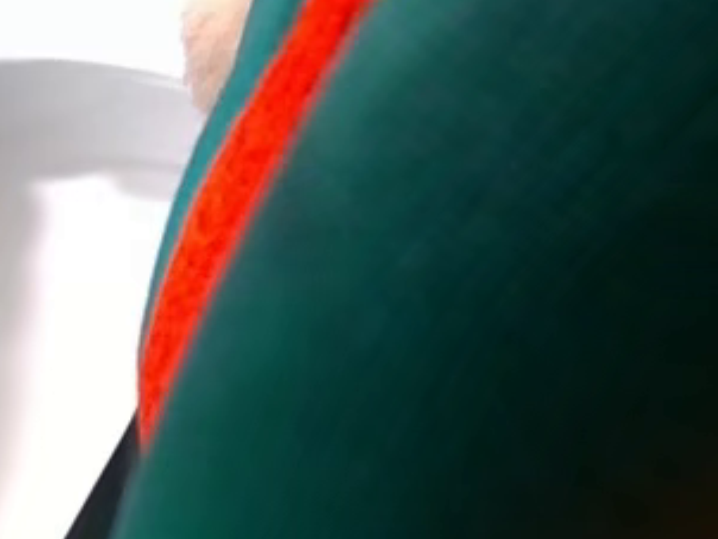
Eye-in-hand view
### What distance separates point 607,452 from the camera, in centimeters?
5.6 cm

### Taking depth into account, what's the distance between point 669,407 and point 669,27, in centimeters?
2.1 cm

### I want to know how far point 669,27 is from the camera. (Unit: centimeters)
5.0 cm

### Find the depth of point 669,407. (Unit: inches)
2.2 in

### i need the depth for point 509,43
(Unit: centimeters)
5.0 cm

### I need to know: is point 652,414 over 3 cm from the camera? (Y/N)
Y

